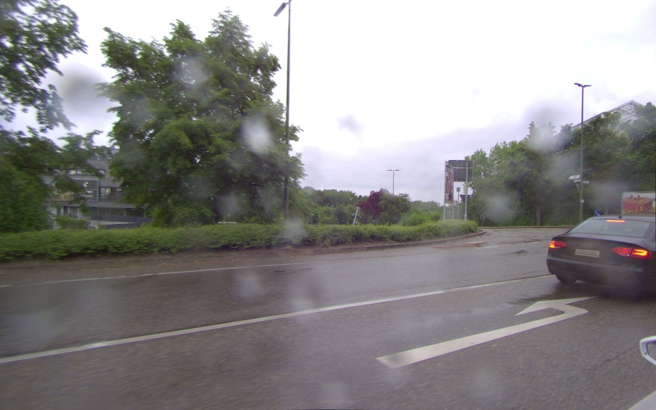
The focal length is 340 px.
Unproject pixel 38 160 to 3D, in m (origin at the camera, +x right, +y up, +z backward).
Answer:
(-7.65, 1.20, -8.82)

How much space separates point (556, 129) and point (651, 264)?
39.3 metres

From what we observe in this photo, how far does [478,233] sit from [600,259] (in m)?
12.8

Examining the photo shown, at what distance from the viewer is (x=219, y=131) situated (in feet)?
33.2

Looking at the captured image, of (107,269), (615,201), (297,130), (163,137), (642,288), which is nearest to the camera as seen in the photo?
(642,288)

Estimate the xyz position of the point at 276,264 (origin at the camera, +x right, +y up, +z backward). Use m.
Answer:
(-1.62, -1.65, -10.17)

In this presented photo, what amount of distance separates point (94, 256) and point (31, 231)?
130 cm

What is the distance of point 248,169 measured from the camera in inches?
394

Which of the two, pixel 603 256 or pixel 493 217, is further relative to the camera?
pixel 493 217

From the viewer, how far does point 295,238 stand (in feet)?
34.0

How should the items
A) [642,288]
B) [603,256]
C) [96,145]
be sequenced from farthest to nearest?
1. [96,145]
2. [603,256]
3. [642,288]

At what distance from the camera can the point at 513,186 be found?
3984cm

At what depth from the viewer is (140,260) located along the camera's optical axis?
295 inches

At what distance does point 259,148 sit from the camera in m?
9.44

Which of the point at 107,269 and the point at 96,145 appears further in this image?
the point at 96,145

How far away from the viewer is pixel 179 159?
372 inches

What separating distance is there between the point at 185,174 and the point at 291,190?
145 inches

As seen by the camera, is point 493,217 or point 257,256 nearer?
point 257,256

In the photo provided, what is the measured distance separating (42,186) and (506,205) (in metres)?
49.3

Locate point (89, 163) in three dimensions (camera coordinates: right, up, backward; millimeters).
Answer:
(-7266, 1267, -10120)

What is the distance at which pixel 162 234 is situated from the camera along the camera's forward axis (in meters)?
8.48

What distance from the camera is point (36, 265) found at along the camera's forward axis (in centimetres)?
647

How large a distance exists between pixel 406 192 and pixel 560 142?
17405 mm
